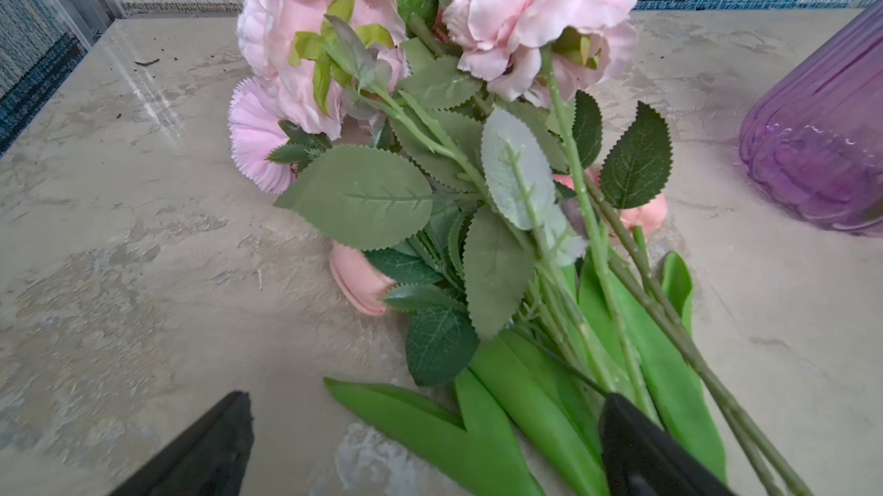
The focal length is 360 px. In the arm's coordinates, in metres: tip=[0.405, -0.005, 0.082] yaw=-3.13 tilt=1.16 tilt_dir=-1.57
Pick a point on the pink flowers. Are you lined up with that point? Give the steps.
Pink flowers: pixel (536, 8)
Spot straight below the gripper: (426, 445)
Error right in the picture ≈ 0.039 m
Error up in the picture ≈ 0.117 m
Picture right, in the arm's axes = (cos(yaw), sin(yaw)) = (cos(-3.13), sin(-3.13)) = (-1.000, -0.012)
Picture up, in the arm's axes = (-sin(yaw), cos(yaw)) = (0.012, -1.000)
Move = error right × picture right + error up × picture up = 0.039 × (-1.000, -0.012) + 0.117 × (0.012, -1.000) = (-0.038, -0.117) m
Target = tip + move = (0.405, -0.005) + (-0.038, -0.117) = (0.367, -0.122) m
Distance to move = √((-0.038)² + (-0.117)²) = 0.123 m
Lined up (within 0.02 m)? 0.123 ≥ 0.02, so no
